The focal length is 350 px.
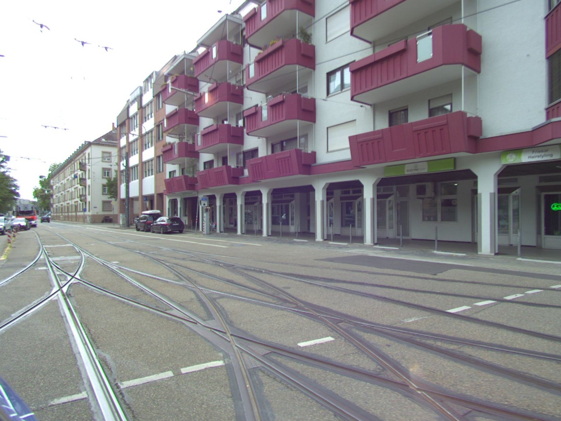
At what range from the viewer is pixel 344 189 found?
2242 centimetres

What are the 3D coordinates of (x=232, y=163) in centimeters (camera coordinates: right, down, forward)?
(-358, -339, 2580)

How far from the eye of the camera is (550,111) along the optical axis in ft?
34.9

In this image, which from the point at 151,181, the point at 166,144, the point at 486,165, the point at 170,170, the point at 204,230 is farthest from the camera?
the point at 151,181

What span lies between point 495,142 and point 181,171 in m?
27.6

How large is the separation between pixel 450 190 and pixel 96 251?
1936 centimetres

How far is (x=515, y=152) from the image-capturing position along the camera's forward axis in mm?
11242

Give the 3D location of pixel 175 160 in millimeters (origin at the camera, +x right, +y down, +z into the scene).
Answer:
(-9166, -4257, 30532)

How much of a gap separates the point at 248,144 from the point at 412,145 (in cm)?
1326

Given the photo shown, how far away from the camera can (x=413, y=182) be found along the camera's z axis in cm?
1768

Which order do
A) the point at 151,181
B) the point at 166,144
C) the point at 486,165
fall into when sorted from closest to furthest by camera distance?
the point at 486,165 → the point at 166,144 → the point at 151,181

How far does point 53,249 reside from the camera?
17.6 metres

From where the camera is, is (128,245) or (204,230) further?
(204,230)

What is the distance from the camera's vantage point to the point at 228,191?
86.3 feet

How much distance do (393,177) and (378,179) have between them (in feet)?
2.35

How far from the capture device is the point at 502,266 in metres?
10.0

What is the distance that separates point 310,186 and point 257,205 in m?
11.3

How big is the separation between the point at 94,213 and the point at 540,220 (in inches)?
2789

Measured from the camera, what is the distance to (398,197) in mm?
19285

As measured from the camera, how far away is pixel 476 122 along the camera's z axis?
1163cm

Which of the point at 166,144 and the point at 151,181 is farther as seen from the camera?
the point at 151,181

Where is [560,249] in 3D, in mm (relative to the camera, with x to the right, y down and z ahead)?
(10538, 1416, 13350)

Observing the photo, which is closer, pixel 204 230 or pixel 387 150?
pixel 387 150
